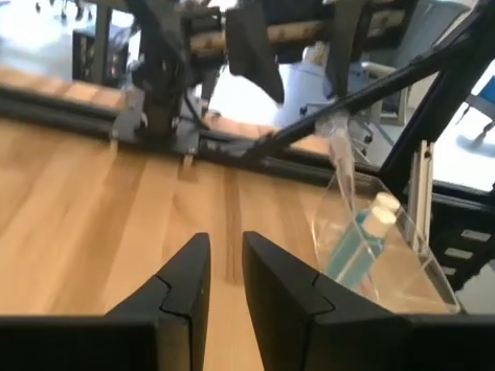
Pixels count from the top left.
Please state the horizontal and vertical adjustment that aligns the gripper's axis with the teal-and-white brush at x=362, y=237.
14.0 cm right, 9.4 cm down.
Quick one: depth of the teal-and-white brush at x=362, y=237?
30.8 cm.
